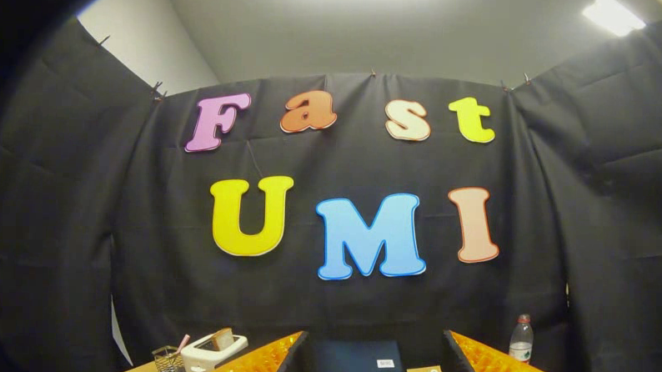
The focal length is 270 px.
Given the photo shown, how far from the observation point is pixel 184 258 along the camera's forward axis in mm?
871

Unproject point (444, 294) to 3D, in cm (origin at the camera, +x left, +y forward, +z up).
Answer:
(-35.8, 75.1, -39.5)

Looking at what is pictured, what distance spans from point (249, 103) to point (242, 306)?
3.197 feet

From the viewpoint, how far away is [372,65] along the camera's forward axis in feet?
8.04

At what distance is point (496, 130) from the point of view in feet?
3.36

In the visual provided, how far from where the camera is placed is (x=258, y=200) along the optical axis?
960mm

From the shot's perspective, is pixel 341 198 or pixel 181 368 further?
pixel 341 198

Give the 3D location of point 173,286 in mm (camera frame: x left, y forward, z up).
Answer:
(605, 822, -378)

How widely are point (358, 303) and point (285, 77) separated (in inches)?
47.32

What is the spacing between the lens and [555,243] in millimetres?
685

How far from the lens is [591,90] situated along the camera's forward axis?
0.56 m

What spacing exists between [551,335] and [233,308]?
109.4cm

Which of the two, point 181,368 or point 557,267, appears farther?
point 557,267

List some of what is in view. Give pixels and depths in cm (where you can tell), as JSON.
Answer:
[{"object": "plastic water bottle", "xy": [522, 339]}, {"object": "white toaster", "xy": [211, 352], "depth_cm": 45.8}]

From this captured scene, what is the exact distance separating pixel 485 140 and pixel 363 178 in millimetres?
562

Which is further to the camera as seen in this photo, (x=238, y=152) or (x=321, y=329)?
(x=238, y=152)

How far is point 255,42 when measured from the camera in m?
2.40

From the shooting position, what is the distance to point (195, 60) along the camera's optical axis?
2.42m
